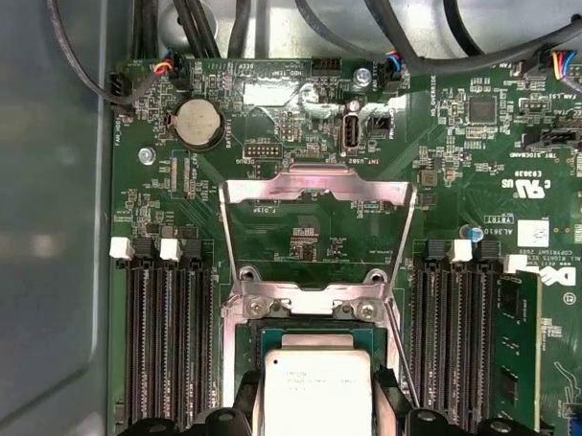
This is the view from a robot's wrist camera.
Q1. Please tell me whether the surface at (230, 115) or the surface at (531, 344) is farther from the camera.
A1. The surface at (230, 115).

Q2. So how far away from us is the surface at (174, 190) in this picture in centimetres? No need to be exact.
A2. 17 cm.

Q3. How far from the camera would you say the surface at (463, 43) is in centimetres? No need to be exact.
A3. 17 cm.

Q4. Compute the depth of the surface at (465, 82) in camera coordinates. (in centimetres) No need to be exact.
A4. 16 cm.

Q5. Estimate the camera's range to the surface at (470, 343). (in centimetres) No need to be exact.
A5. 16 cm.

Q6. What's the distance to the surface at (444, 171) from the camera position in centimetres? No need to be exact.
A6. 16 cm.

